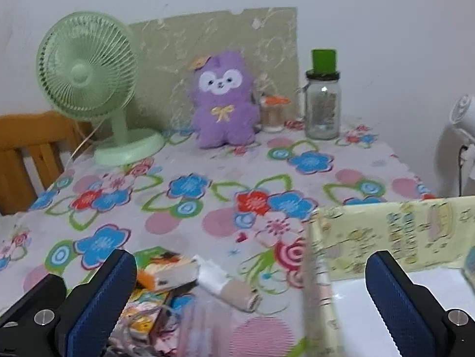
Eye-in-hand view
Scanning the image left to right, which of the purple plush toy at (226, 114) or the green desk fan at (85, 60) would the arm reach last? The purple plush toy
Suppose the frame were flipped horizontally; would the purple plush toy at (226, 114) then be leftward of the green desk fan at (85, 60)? Yes
